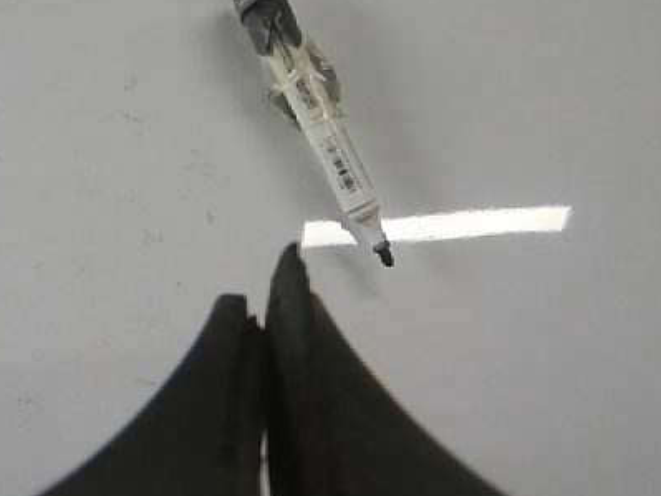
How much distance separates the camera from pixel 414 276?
0.342 m

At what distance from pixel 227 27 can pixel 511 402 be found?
0.194 m

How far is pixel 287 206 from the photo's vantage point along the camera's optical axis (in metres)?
0.339

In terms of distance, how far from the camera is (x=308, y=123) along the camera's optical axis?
0.318 meters

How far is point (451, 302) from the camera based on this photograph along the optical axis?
343 millimetres

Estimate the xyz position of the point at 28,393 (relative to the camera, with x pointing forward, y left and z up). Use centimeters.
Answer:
(32.7, 12.1, -5.8)

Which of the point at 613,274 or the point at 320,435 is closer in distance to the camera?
the point at 320,435

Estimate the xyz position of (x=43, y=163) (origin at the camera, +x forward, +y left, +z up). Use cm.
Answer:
(33.1, 12.0, 3.5)

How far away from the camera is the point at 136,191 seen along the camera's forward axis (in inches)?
13.14

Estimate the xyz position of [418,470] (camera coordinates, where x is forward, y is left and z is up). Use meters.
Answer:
(0.078, -0.008, -0.020)

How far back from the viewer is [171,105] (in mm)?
336

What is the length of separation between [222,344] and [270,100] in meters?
0.236

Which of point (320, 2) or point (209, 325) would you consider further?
point (320, 2)

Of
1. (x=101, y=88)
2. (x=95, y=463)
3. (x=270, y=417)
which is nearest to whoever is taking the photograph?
(x=95, y=463)

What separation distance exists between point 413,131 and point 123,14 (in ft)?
0.440

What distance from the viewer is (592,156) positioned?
351 millimetres

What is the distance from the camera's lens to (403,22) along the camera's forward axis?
34.7 centimetres

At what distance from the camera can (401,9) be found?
0.347 m

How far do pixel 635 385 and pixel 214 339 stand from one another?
0.908ft

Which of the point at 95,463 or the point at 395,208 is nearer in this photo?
the point at 95,463

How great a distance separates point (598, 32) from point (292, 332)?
290 mm

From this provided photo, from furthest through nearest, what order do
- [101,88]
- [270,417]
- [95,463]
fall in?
[101,88] > [270,417] > [95,463]

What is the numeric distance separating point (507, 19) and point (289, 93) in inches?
4.13
